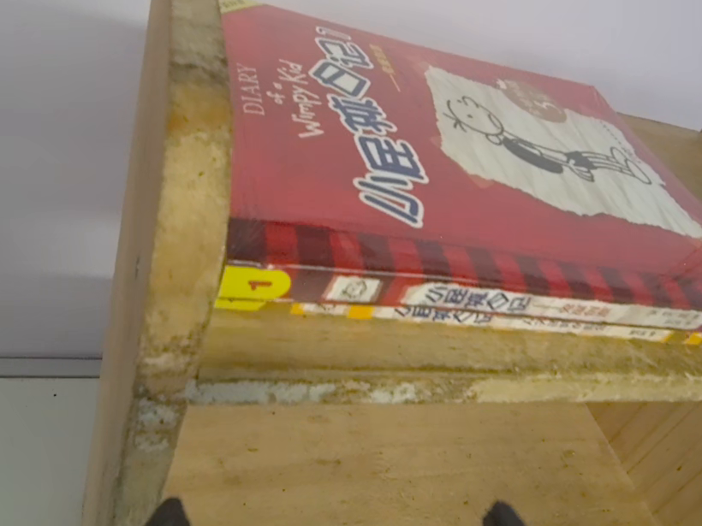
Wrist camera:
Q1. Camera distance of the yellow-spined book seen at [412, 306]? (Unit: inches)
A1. Approx. 6.5in

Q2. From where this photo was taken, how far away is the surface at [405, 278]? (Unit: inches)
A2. Approx. 6.1in

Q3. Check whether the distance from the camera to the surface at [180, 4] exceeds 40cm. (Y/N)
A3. N

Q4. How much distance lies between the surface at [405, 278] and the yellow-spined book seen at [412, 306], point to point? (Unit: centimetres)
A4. Approx. 1.3cm

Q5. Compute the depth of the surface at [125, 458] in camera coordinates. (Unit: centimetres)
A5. Approx. 15.6cm

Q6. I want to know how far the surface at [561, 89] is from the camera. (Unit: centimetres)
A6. Approx. 31.1cm

